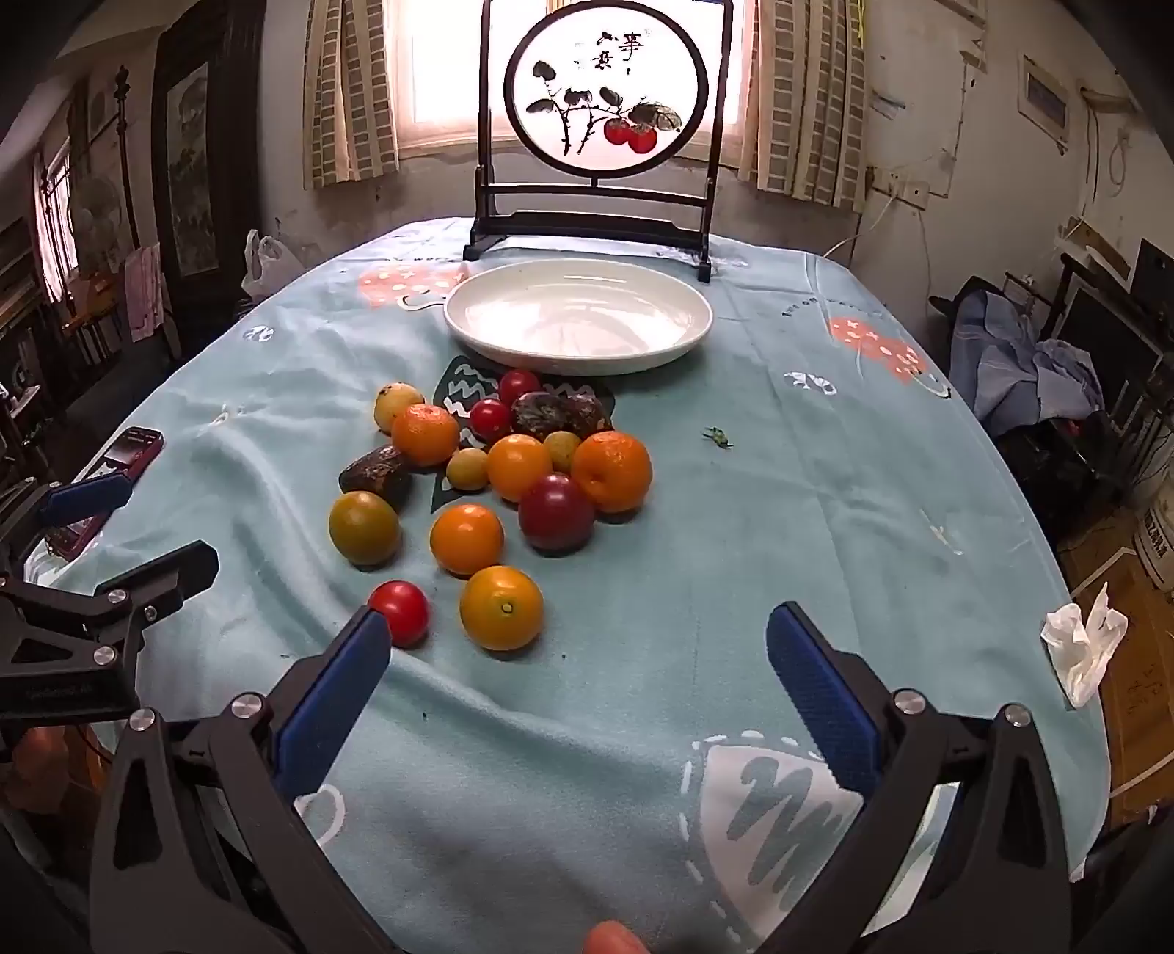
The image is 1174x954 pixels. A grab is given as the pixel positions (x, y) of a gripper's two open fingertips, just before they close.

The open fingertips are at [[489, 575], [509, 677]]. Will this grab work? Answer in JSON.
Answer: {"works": true}

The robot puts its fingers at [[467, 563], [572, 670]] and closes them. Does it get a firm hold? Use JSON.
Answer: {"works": true}

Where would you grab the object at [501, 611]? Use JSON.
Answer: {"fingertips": [[442, 636], [566, 605]]}

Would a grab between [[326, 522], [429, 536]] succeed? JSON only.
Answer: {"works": true}

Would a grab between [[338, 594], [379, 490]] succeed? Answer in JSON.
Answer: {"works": false, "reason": "blocked"}

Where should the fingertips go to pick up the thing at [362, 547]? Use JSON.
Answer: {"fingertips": [[308, 548], [435, 525]]}

